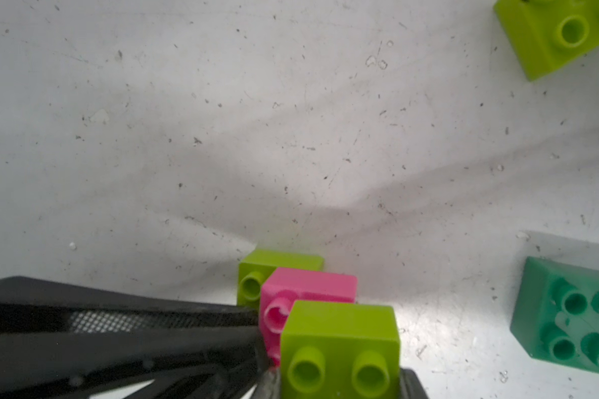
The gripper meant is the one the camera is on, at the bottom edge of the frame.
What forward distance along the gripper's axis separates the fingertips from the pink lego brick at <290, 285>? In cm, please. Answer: about 2.8 cm
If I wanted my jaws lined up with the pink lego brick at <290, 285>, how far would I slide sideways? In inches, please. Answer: left 0.7 in
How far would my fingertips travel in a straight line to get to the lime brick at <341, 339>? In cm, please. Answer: about 1.7 cm
